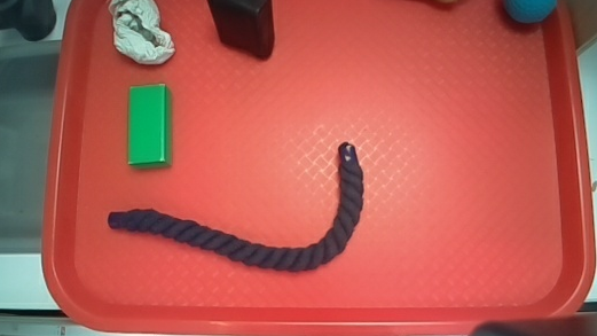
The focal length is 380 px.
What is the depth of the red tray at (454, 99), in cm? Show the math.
True size ≈ 40.4 cm
Opposite edges: (52, 143), (584, 143)
Size in pixels = 584 - 52 = 532 px
Depth = focal length × true size / size in pixels = 380 × 40.4 / 532 = 28.9 cm
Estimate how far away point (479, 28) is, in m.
0.294
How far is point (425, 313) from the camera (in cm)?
26.9
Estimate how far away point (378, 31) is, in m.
0.294
